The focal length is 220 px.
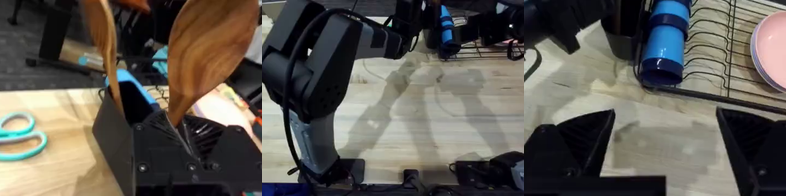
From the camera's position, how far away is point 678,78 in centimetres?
39.5

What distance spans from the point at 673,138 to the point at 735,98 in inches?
6.13

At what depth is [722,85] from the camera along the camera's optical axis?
46.2 cm

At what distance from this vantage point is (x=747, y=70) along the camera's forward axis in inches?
18.73

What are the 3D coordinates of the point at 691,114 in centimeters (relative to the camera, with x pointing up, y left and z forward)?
(-3.3, -7.2, 44.0)

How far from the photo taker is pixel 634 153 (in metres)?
0.41

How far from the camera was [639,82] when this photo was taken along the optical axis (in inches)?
17.26

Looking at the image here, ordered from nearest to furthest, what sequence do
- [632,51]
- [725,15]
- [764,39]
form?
[632,51]
[764,39]
[725,15]

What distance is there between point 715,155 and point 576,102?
0.919ft

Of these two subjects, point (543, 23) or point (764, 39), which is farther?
point (764, 39)

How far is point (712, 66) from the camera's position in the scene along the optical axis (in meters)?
0.47

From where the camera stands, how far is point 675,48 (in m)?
0.37

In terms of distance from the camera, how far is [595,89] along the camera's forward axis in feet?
1.39

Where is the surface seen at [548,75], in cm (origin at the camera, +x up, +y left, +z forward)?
(4.1, 19.6, 41.8)

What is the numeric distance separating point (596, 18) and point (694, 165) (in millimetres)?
314

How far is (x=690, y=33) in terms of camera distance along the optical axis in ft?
1.55

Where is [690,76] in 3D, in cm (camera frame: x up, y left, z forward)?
(4.4, -7.2, 45.6)

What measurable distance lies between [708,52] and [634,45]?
0.19 metres

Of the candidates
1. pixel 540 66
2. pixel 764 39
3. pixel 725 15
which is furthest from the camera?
pixel 725 15

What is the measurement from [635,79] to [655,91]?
45 mm

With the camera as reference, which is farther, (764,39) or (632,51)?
(764,39)

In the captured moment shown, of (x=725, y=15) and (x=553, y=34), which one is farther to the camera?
(x=725, y=15)

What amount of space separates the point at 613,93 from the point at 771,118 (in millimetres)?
328
